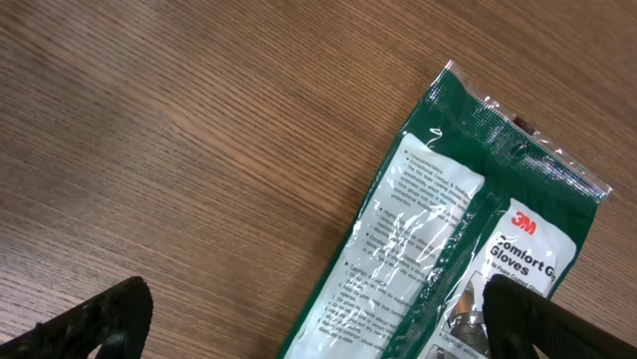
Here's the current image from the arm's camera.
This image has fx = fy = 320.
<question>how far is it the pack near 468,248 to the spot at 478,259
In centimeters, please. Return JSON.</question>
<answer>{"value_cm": 0.9}</answer>
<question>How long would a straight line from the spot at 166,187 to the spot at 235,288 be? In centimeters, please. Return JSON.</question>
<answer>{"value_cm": 6.3}</answer>
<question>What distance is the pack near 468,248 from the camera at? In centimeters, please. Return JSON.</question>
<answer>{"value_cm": 18.0}</answer>
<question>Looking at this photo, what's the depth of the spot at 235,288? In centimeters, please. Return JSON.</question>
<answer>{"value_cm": 17.1}</answer>
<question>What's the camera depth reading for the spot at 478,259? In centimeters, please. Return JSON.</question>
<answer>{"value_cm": 18.2}</answer>
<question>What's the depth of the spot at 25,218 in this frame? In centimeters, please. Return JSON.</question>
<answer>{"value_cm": 15.3}</answer>
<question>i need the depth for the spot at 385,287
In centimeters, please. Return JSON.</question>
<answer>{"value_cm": 17.3}</answer>
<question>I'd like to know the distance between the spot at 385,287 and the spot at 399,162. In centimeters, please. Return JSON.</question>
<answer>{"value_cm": 6.8}</answer>
